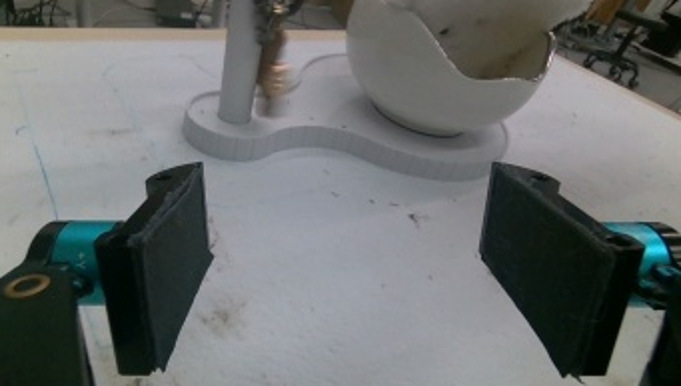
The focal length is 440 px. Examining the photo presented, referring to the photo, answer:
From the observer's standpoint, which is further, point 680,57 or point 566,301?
point 680,57

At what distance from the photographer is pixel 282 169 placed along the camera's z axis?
258 mm

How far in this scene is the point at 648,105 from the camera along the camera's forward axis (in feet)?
1.96

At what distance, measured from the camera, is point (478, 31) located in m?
0.30

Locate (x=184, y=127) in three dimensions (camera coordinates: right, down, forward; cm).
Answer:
(-9.5, -4.0, 25.7)

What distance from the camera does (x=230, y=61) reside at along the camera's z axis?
0.24m

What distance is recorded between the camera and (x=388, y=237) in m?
0.23

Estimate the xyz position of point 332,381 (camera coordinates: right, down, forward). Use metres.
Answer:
(-0.003, 0.070, 0.162)

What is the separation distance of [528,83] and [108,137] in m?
0.25

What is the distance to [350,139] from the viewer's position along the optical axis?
0.29m

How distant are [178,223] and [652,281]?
86 millimetres

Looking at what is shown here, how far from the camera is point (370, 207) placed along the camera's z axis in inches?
9.92

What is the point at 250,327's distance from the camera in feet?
0.56

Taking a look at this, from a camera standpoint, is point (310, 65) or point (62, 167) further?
point (310, 65)

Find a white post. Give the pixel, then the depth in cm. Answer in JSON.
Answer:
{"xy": [242, 59], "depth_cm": 23.7}

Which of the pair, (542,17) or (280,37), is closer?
(280,37)

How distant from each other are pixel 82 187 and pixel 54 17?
1929mm

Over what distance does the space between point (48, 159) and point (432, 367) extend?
0.21 m
